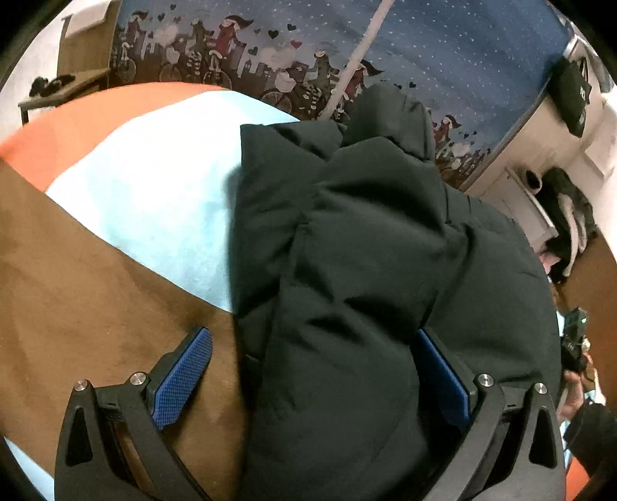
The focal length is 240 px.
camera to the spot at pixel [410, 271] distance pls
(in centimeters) Roughly 8.8 centimeters.
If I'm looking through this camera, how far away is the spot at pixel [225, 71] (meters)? Roughly 0.457 meters.
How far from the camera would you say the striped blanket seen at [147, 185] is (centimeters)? Roughly 9.2 centimeters.
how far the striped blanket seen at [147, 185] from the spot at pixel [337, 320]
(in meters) Roughly 0.108 meters.
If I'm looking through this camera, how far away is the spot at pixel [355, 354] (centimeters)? Roughly 7.9 centimeters.
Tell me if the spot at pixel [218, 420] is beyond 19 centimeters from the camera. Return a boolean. False
